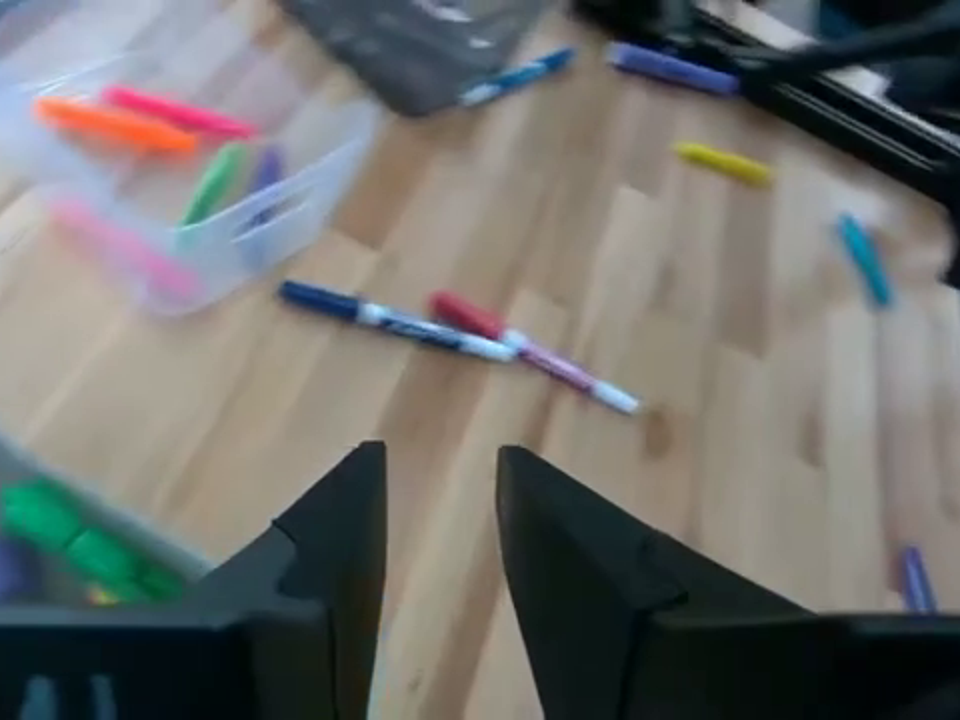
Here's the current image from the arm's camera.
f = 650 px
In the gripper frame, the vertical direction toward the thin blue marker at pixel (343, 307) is down.
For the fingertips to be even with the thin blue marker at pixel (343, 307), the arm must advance 24.7 cm.
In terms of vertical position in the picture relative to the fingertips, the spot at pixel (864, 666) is further down.
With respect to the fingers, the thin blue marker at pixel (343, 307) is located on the left.
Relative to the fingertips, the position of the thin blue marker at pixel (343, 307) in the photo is higher.
